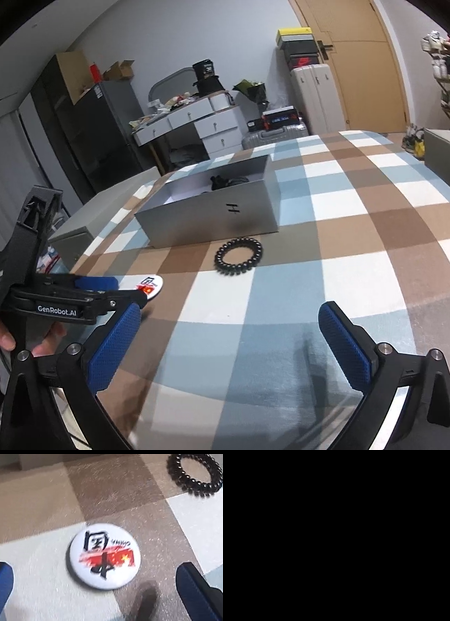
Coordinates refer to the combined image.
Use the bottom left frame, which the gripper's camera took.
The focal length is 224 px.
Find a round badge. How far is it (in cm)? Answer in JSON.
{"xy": [105, 555], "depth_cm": 12.9}
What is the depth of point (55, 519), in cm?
14.4
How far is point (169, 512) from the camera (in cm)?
15.8
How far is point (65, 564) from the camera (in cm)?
13.0
